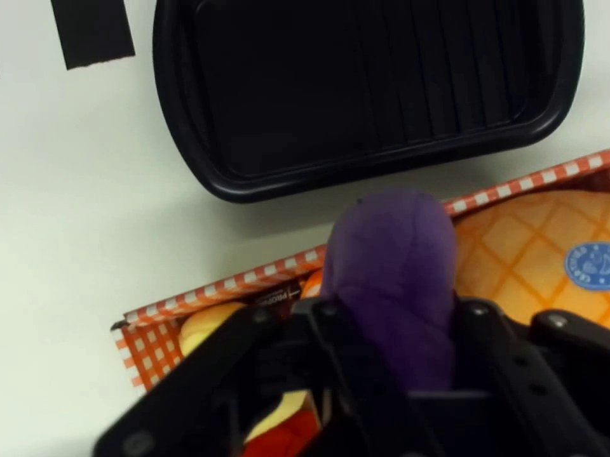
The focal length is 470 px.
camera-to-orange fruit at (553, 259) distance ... 7.6 in
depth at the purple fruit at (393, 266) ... 5.4 in
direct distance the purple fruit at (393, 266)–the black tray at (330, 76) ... 8.1 in
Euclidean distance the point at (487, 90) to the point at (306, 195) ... 5.3 in
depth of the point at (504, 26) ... 11.8 in
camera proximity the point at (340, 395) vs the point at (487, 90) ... the point at (340, 395)
